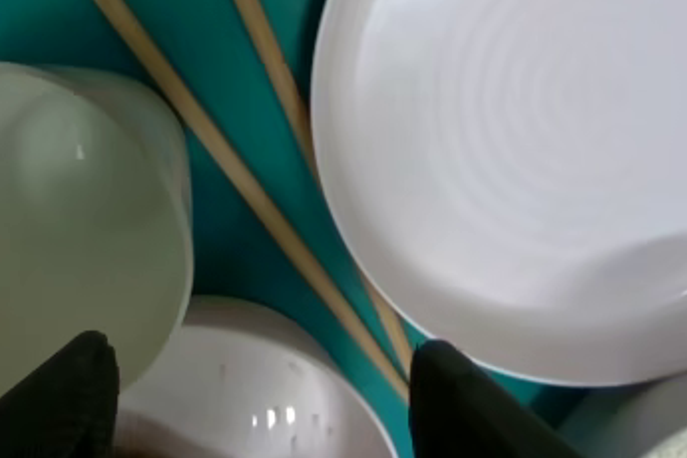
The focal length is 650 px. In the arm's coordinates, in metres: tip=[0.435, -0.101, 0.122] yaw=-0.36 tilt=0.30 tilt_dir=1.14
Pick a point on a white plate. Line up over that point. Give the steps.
White plate: at (608, 72)
Where the gripper would land: (256, 186)
Gap right in the image ≈ 0.111 m
Gap up in the image ≈ 0.037 m
Image right, in the arm's axes = (cos(yaw), sin(yaw)) = (cos(-0.36), sin(-0.36)) = (0.936, -0.352)
Image up, in the arm's axes = (-sin(yaw), cos(yaw)) = (0.352, 0.936)
Move = gap right × image right + gap up × image up = 0.111 × (0.936, -0.352) + 0.037 × (0.352, 0.936) = (0.117, -0.004) m
New position = tip + move = (0.435, -0.101) + (0.117, -0.004) = (0.552, -0.105) m
Distance to move = √(0.117² + (-0.004)²) = 0.117 m
Lined up already (within 0.02 m)? 0.117 ≥ 0.02, so no
